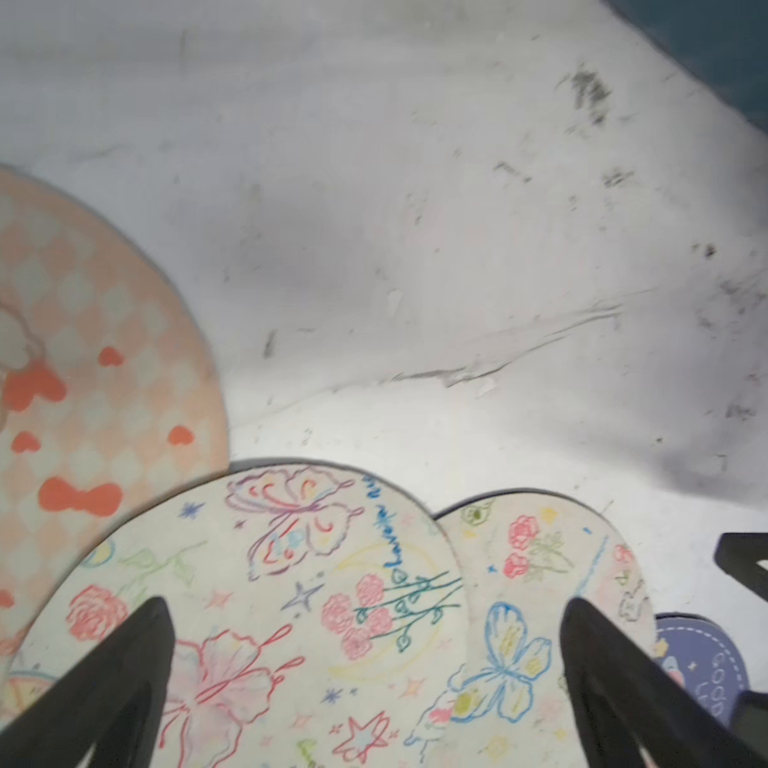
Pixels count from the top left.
The white flower-print coaster at x=304, y=574 is the destination. Which way should the blue-rimmed coaster at x=697, y=651 be pushed: left or right?
Answer:
Left
Gripper should back off from the blue-rimmed coaster at x=697, y=651. Down or up in the image?
Answer:
Up
After a forward step of 6 in, would the gripper's fingertips sit beyond the blue-rimmed coaster at x=697, y=651?
Answer:
Yes
